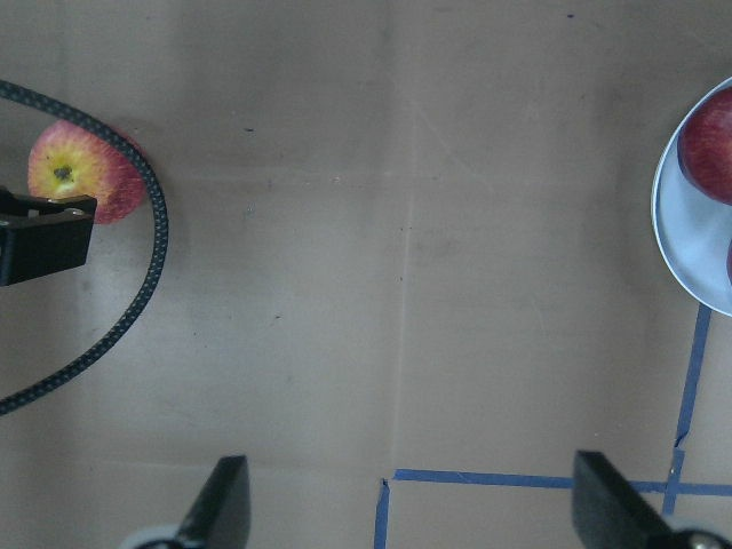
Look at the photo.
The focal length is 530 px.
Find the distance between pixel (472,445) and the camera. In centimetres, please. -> 43.3 cm
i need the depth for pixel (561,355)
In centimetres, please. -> 41.6 cm
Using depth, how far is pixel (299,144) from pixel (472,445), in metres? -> 0.274 m
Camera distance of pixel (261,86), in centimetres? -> 37.9 cm
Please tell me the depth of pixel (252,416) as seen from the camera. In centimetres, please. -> 42.9 cm
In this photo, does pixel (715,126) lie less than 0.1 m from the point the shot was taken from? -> No
